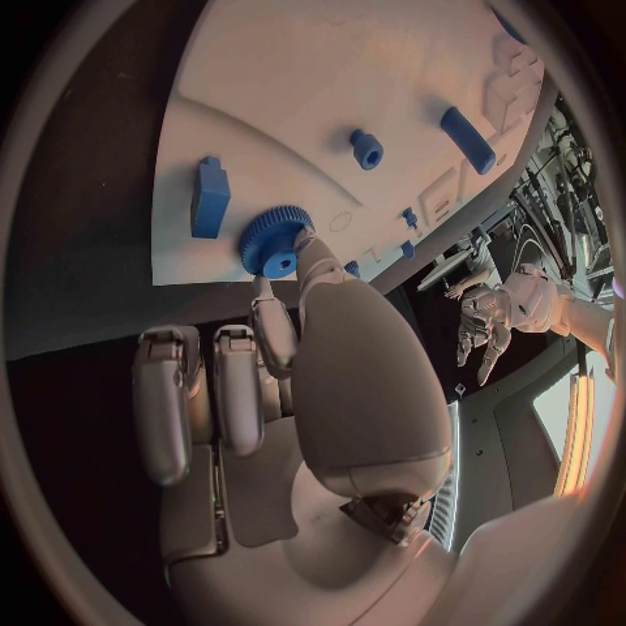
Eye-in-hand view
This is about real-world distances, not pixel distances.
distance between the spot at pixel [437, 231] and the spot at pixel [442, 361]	2.337 metres
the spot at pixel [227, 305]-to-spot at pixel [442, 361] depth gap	1.718 metres
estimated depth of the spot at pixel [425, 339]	2.063 metres
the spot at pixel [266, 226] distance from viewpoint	0.105 metres
